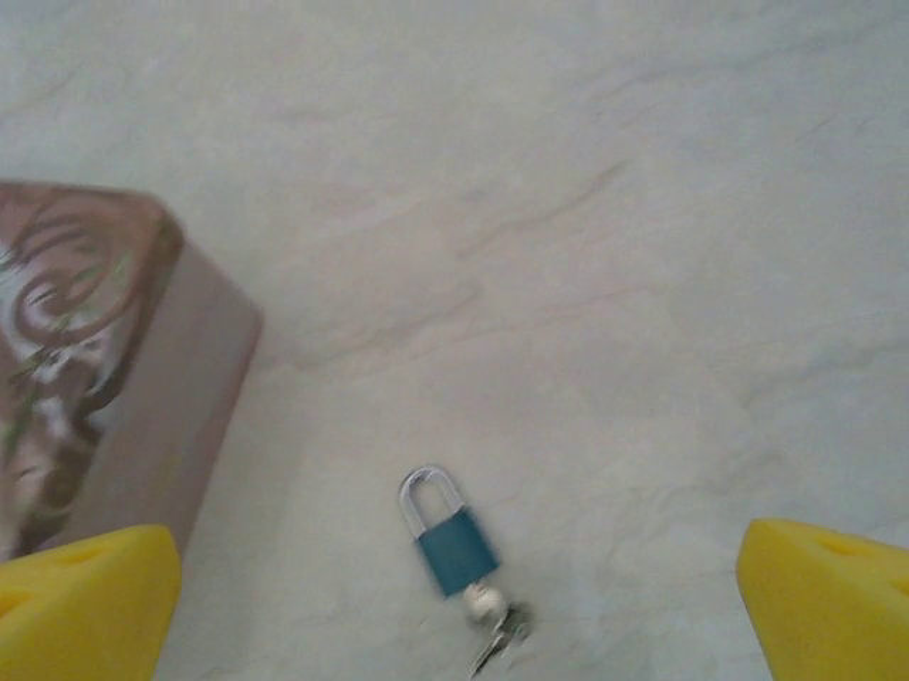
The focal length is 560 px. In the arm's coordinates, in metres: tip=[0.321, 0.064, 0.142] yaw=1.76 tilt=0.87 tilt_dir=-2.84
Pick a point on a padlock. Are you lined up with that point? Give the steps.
Padlock: at (456, 549)
Going straight down, the gripper lands at: (498, 568)
Gap right in the picture ≈ -0.015 m
Gap up in the picture ≈ 0.006 m
Picture right, in the arm's axes = (cos(yaw), sin(yaw)) = (cos(1.76), sin(1.76)) = (-0.188, 0.982)
Picture up, in the arm's axes = (-sin(yaw), cos(yaw)) = (-0.982, -0.188)
Move = gap right · picture right + gap up · picture up = -0.015 · (-0.188, 0.982) + 0.006 · (-0.982, -0.188) = (-0.003, -0.016) m
New position = tip + move = (0.321, 0.064) + (-0.003, -0.016) = (0.318, 0.048) m
Length of the move = √((-0.003)² + (-0.016)²) = 0.016 m
Lined up (within 0.02 m)? 0.016 < 0.02, so yes
